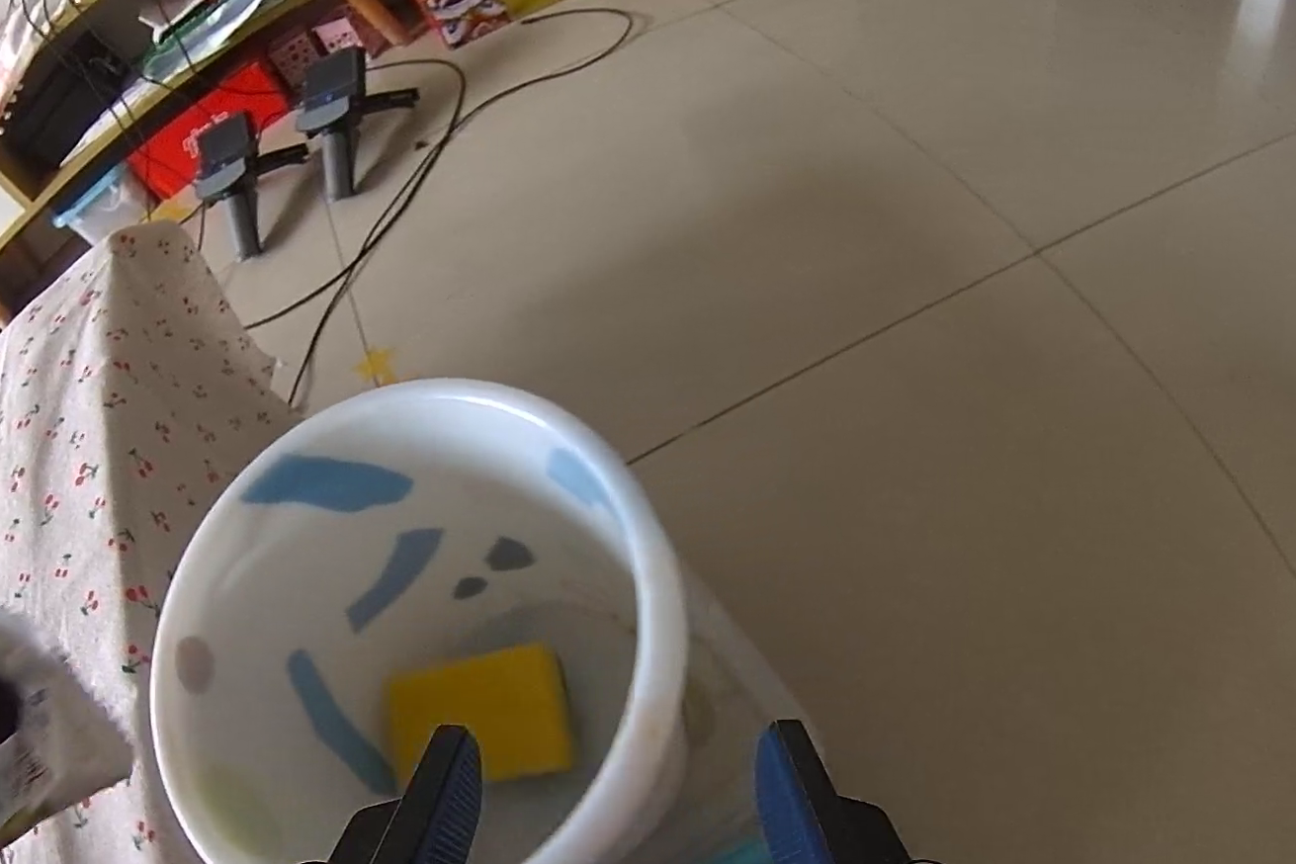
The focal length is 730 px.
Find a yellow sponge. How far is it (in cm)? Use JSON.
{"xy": [479, 708], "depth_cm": 35.1}
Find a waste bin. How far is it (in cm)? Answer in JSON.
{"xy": [648, 590], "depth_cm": 20.6}
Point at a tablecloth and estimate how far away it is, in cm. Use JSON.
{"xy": [75, 430], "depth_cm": 29.5}
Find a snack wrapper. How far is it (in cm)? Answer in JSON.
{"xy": [41, 719], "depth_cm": 14.2}
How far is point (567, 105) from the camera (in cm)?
78.7
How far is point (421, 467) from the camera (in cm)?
28.6
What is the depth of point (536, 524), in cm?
32.3
